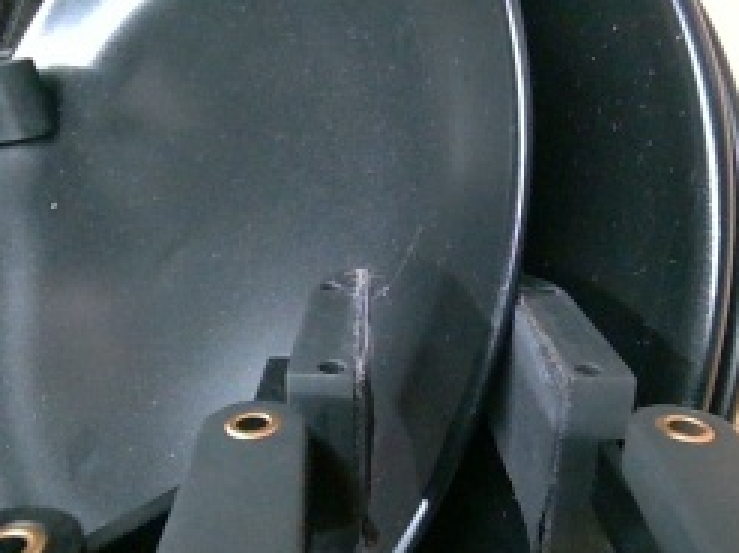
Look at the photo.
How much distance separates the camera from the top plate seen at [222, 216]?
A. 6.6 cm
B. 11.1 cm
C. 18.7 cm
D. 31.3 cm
C. 18.7 cm
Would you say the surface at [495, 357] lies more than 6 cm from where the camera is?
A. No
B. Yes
B. Yes
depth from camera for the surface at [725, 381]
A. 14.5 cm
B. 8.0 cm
B. 8.0 cm
